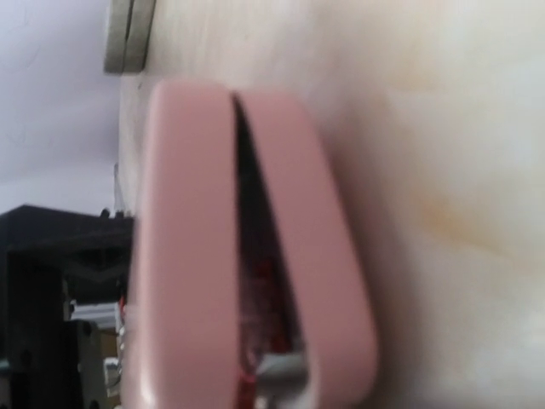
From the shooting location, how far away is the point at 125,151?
515mm

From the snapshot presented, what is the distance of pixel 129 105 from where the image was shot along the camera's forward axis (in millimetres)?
459

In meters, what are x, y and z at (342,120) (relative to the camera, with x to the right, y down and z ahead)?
(0.016, -0.018, 0.091)

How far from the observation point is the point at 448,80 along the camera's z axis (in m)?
0.063

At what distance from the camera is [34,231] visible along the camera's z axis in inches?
6.93

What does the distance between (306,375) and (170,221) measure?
0.113 ft

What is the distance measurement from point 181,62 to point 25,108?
46.5cm

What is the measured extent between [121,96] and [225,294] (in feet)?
1.758

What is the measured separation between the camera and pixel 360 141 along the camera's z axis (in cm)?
8.6

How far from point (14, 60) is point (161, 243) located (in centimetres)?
59.8

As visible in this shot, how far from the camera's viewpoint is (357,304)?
7.3cm

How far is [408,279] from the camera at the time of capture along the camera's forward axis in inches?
2.94

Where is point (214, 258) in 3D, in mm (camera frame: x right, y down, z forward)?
(-8, 8, 67)

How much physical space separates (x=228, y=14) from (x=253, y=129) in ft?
0.310

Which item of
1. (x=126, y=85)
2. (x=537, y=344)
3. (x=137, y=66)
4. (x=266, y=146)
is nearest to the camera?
(x=537, y=344)

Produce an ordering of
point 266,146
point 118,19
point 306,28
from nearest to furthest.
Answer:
point 266,146 → point 306,28 → point 118,19

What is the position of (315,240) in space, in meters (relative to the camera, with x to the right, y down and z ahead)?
(0.008, 0.006, 0.075)

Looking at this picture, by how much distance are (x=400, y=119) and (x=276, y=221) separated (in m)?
0.028

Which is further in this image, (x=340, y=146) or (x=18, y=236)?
(x=18, y=236)

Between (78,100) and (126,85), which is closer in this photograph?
(126,85)

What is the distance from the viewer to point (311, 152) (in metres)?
0.081

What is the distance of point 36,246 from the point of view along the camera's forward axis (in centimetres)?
17.5
